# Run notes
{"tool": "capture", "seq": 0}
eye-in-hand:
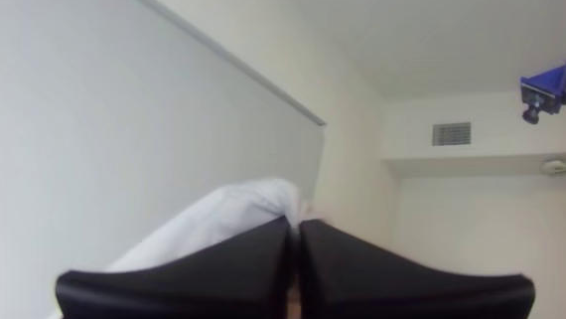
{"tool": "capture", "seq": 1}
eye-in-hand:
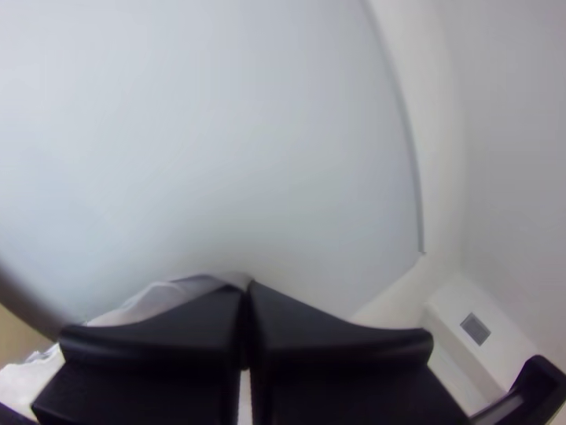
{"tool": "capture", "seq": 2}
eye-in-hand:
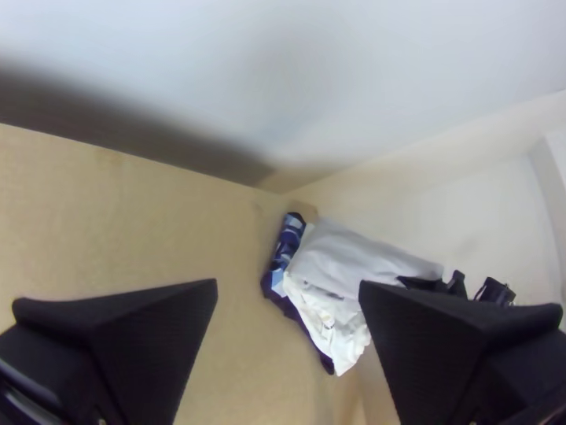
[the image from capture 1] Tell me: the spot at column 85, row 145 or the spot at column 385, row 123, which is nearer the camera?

spot at column 85, row 145

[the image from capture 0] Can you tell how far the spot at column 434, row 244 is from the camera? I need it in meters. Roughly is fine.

2.0

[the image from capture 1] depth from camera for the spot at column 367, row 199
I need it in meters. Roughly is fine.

0.9

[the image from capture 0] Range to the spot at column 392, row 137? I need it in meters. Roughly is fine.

2.0

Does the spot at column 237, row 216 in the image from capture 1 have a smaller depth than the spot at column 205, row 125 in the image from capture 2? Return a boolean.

False

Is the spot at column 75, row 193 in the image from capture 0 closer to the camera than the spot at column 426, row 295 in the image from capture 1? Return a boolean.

True

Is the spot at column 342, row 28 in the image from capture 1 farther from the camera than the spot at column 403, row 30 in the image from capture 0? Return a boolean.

False

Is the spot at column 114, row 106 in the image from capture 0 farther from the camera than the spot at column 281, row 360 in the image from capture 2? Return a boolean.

True

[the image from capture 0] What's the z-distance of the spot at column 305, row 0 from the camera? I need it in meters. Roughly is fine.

1.3

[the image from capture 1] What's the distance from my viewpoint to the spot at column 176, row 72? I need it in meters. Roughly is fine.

0.5

